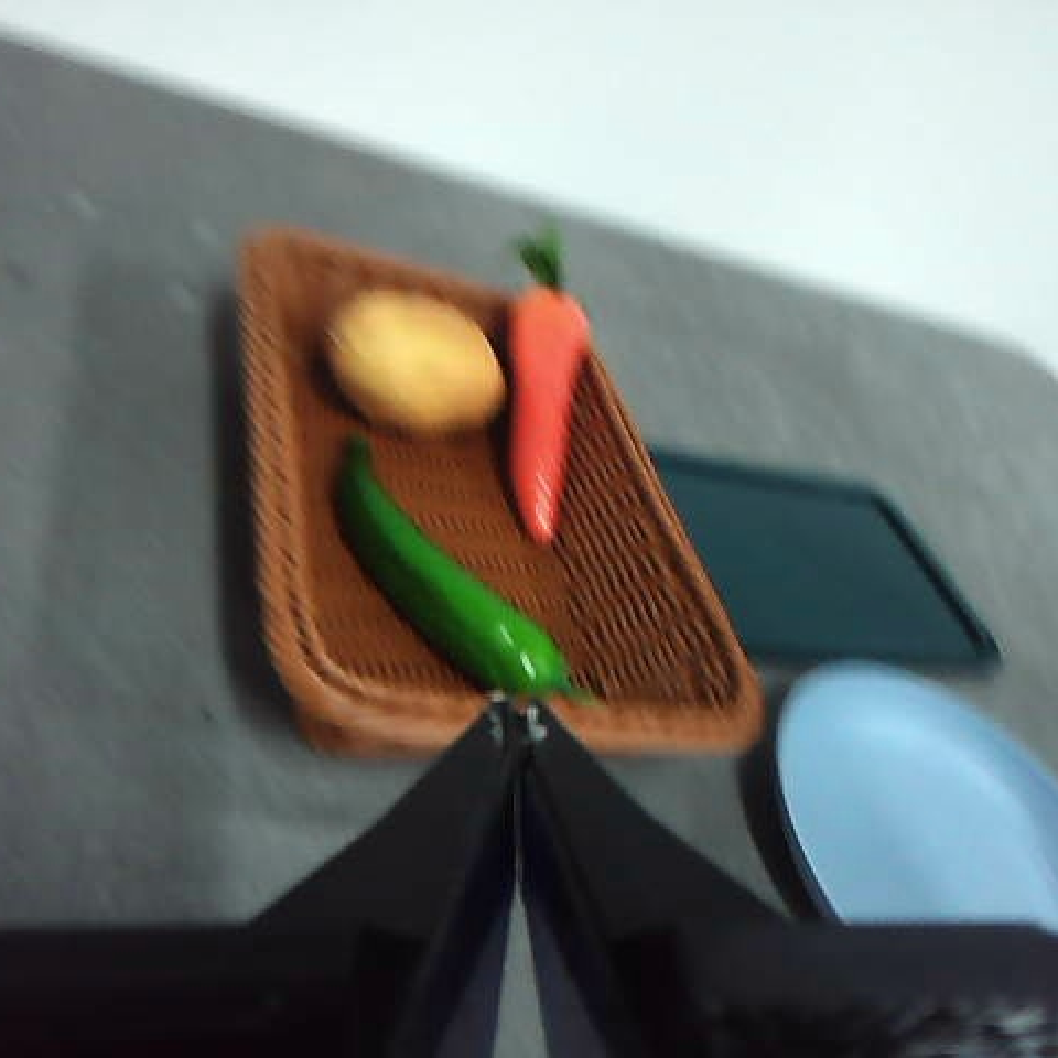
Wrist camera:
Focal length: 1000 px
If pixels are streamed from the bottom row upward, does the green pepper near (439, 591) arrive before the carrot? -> yes
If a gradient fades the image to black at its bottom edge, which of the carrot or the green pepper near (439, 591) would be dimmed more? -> the green pepper
